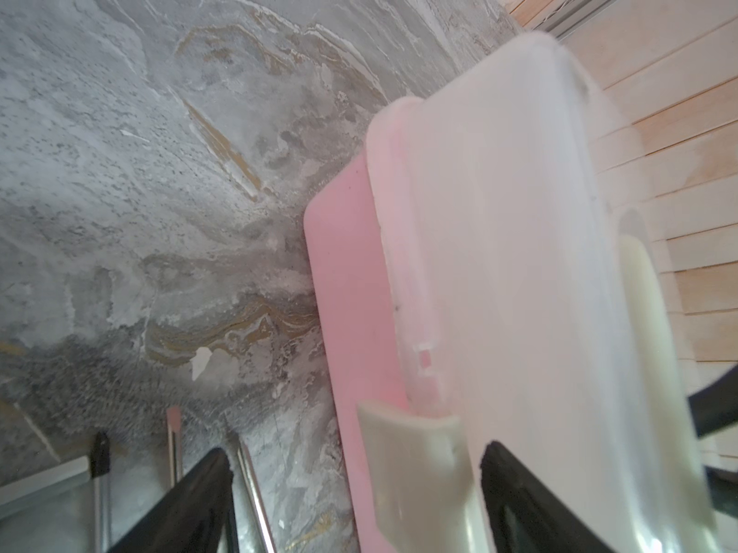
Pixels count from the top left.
Am I right that the surface at (243,392) is closer to the camera than the surface at (550,525), or not?
no
Estimate the camera's range to the surface at (99,492).
The surface at (99,492) appears at a camera distance of 0.100 metres.
quick q: the surface at (520,64) under 0.04 metres from the cam?
no
Judging by depth only, is the surface at (628,484) nearer to the viewer than the surface at (71,320)?
yes
What's the as-the-crow-flies distance from the surface at (243,392) to the surface at (628,484)?
distance from the surface at (243,392) to the surface at (628,484) is roughly 0.137 metres
distance from camera to the surface at (560,158)?
Along the camera's viewing axis, the surface at (560,158) is 0.085 metres out.
What's the as-the-crow-flies distance from the surface at (520,64) to the surface at (550,525)?
The surface at (520,64) and the surface at (550,525) are 0.106 metres apart.
